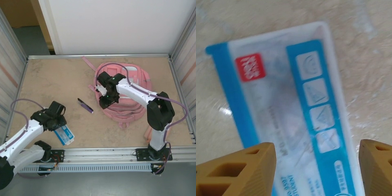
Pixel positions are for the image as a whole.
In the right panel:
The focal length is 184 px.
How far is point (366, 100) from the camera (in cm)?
14.8
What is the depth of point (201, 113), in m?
0.13
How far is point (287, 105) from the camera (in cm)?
14.0
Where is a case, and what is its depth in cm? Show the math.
Location: (283, 107)
Edge pixels: (238, 131), (345, 107)
Apparent span = √((345 - 238)² + (131 - 107)²) = 110 px
Physical span ≈ 8.4 cm
Depth = focal length · physical span / apparent span = 184 · 8.4 / 110 = 14.1 cm
